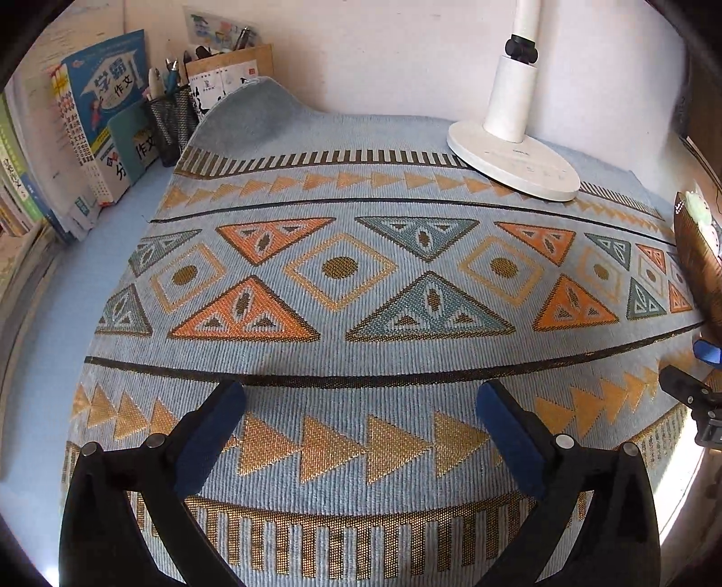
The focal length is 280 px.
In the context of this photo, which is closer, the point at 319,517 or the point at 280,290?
the point at 319,517

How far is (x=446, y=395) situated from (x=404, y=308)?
0.05m

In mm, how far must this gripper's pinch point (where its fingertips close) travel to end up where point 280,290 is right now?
59

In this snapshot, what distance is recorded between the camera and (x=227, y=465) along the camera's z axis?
93 millimetres

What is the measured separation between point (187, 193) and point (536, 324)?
29.1 cm

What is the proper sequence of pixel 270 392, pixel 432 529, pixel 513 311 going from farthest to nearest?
1. pixel 513 311
2. pixel 270 392
3. pixel 432 529

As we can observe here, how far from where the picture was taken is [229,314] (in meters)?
0.14

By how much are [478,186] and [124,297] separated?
288mm

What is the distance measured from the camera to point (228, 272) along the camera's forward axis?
0.15 m

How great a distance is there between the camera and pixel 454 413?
0.11m

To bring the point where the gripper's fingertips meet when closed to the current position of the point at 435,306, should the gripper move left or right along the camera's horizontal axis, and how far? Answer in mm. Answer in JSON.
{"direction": "right", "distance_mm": 40}

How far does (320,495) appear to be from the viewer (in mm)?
88

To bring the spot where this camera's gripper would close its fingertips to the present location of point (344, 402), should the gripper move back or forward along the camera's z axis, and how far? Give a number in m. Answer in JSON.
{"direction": "back", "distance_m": 0.020}

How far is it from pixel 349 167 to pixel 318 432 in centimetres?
20.2

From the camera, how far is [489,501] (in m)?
0.08

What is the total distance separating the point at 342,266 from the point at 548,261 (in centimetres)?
14.1

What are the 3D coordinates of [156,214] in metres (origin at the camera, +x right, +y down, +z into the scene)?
(-0.180, -0.077, 0.191)

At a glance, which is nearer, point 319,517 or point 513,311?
point 319,517

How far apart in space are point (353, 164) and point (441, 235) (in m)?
0.11

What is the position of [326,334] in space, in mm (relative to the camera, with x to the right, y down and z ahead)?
(-15, 16, 129)

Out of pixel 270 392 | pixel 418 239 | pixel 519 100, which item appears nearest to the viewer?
pixel 270 392

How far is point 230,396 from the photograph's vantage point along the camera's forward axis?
92 millimetres

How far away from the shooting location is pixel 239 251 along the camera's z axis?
16.2 centimetres

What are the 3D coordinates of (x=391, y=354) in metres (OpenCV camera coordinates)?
(0.015, 0.024, 0.124)

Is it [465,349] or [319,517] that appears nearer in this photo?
[319,517]

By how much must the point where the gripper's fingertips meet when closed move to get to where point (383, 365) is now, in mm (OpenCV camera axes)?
(12, -6, -10)

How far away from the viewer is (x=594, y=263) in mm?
158
